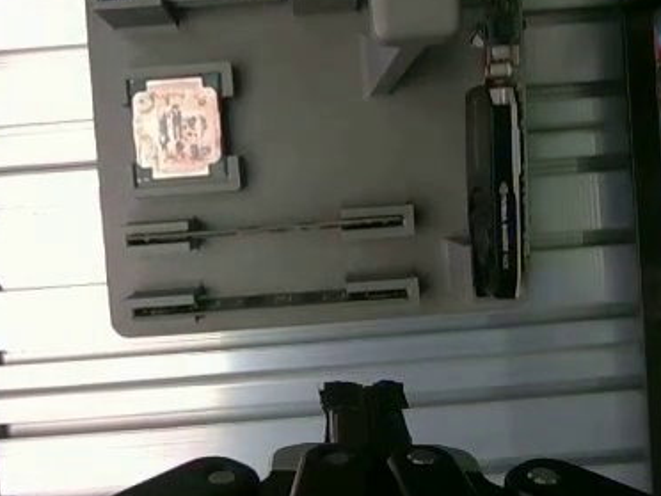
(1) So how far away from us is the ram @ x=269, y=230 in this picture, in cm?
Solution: 34.3
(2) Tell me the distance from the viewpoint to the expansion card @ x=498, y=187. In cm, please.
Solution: 29.0
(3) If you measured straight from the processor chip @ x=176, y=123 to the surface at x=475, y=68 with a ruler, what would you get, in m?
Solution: 0.154
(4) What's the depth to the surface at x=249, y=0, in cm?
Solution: 33.8
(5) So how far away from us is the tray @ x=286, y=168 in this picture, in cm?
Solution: 35.8
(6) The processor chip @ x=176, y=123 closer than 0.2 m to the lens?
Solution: No
